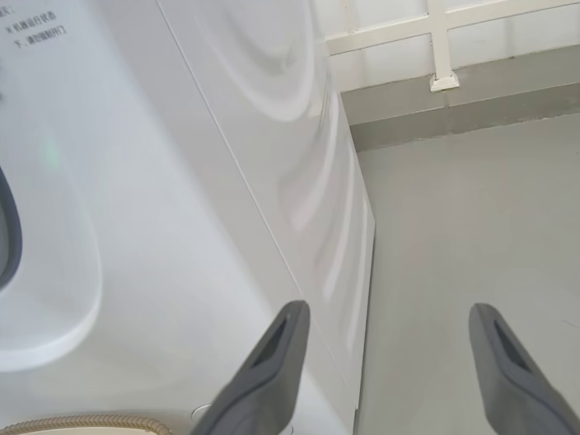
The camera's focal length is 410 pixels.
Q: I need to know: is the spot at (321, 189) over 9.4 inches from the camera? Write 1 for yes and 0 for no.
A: 1
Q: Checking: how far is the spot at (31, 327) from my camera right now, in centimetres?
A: about 41.3 centimetres
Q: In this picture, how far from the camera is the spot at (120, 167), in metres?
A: about 0.251 metres
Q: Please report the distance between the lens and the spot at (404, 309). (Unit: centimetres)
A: about 57.1 centimetres
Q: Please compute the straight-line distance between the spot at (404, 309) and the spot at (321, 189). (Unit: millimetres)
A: about 241 millimetres
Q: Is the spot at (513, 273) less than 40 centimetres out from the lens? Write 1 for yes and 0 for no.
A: 0
